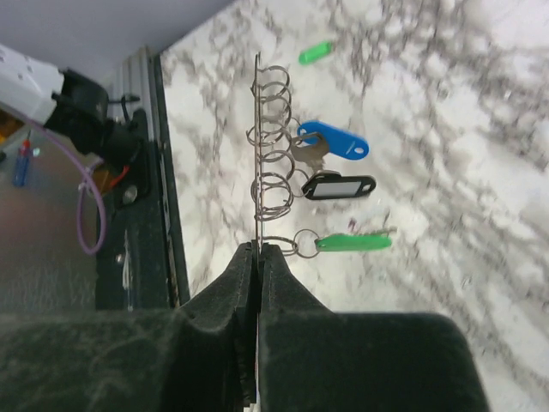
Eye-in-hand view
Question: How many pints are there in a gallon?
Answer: There are 8 pints in a gallon.

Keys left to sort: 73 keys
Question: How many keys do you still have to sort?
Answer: There are 73 keys left to sort.

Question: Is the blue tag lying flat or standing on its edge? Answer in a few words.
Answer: Lying flat

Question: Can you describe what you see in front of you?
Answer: My black gripper is over a white marble-patterned surface with coloured key tags and thin metal rings on it, and part of some robotic equipment with a purple cable is at the left.

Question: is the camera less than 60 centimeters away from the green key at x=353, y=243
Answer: yes

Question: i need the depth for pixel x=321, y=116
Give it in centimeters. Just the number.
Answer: 42.0

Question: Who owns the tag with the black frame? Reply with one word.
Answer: Unknown

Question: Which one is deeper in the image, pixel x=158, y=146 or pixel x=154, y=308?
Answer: pixel x=158, y=146

